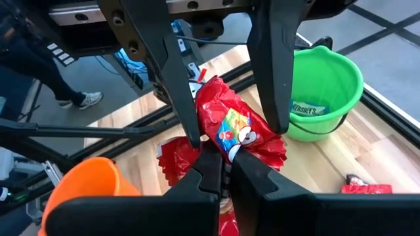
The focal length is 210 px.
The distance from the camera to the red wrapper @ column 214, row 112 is 3.7 inches.
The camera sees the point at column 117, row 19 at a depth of 4.0 inches.
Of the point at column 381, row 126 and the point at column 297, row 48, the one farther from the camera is the point at column 297, row 48.
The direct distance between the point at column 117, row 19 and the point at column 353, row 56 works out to 74.8 inches.
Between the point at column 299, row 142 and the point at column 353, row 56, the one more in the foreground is the point at column 299, row 142.
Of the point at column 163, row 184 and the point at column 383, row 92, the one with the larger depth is the point at column 383, row 92.
